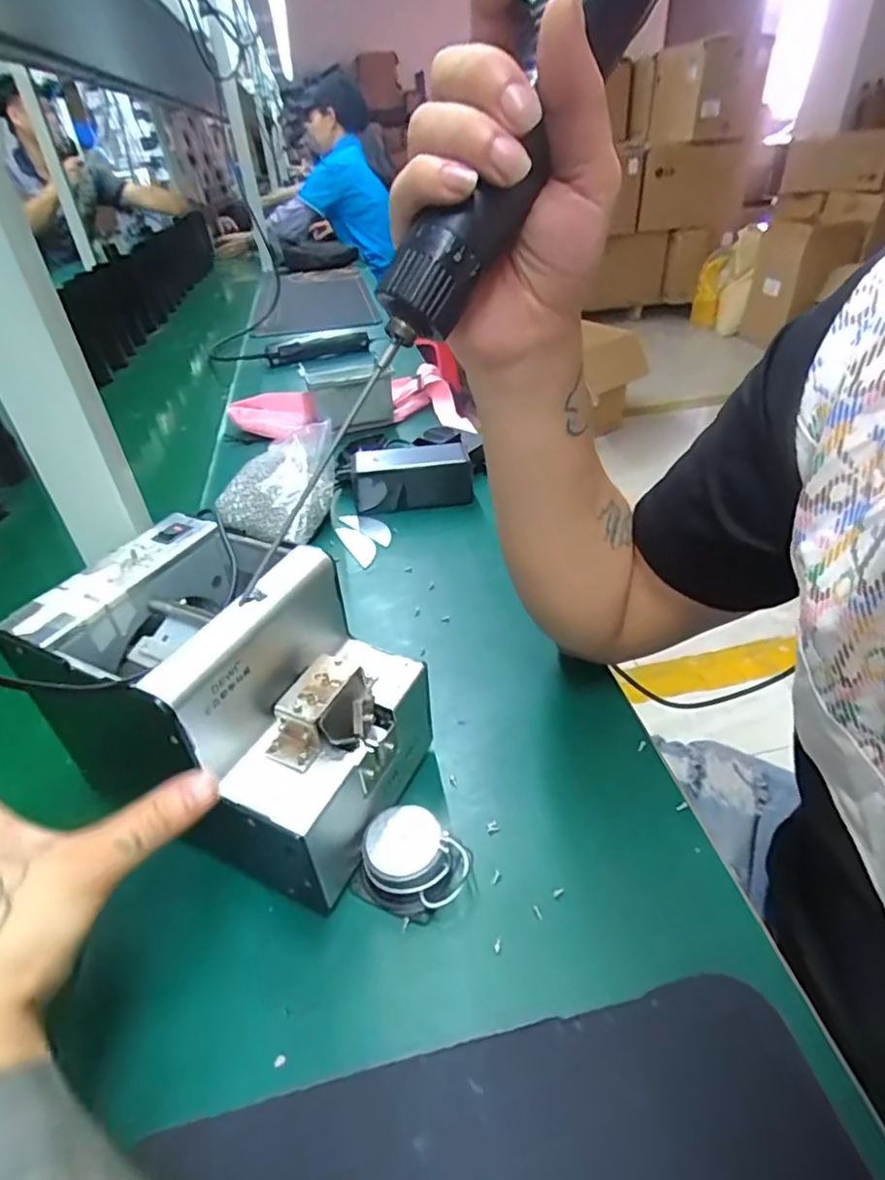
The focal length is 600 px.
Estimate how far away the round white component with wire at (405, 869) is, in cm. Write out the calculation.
Edge pixels: (362, 840), (464, 888)
True size ≈ 6.1 cm
Size in the image = sqrt((464 - 362)^2 + (888 - 840)^2) = 113 px
Depth = focal length * true size / size in the image = 600 * 6.1 / 113 = 32.4 cm
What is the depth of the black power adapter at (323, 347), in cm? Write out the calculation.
Edge pixels: (264, 357), (369, 337)
True size ≈ 19.5 cm
Size in the image = sqrt((369 - 264)^2 + (357 - 337)^2) = 107 px
Depth = focal length * true size / size in the image = 600 * 19.5 / 107 = 109.3 cm
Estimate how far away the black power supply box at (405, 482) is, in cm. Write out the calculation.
Edge pixels: (351, 485), (472, 471)
True size ≈ 13.3 cm
Size in the image = sqrt((472 - 351)^2 + (485 - 471)^2) = 122 px
Depth = focal length * true size / size in the image = 600 * 13.3 / 122 = 65.4 cm
